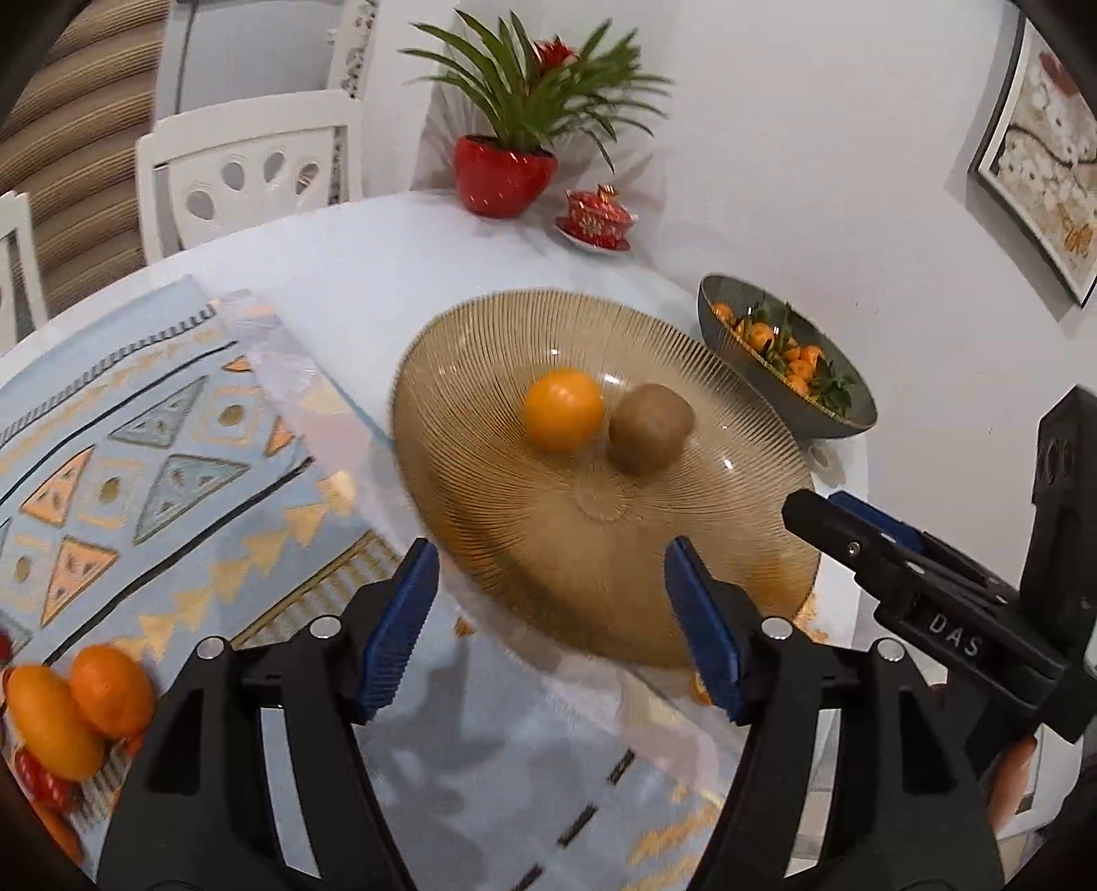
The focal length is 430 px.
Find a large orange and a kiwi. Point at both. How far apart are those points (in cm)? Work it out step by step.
Large orange: pixel (561, 412), depth ≈ 26.5 cm
Kiwi: pixel (653, 422), depth ≈ 28.1 cm
Gap in the image plane ≈ 6.3 cm
Depth gap = 28.1 - 26.5 = 1.6 cm
Distance = sqrt(gap in the image plane^2 + depth gap^2) = sqrt(6.3^2 + 1.6^2) = 6.5 cm
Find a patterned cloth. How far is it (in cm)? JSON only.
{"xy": [188, 490], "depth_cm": 17.3}
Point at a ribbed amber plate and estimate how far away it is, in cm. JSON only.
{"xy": [565, 539], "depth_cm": 24.7}
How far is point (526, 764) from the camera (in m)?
0.148
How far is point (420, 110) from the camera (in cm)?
48.3
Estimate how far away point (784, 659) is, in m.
0.062
